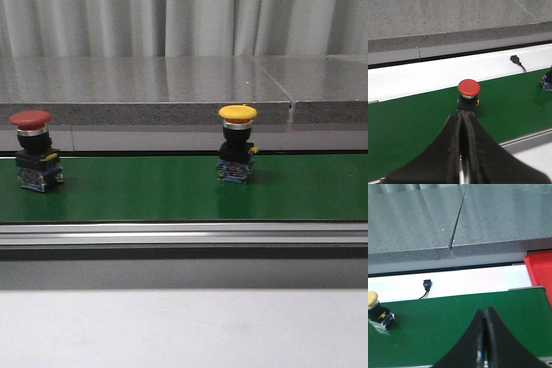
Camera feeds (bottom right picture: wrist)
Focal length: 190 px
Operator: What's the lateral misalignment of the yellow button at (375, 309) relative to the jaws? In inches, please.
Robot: Left by 7.8 in
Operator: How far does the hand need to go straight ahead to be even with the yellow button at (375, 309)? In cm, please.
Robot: 19.5 cm
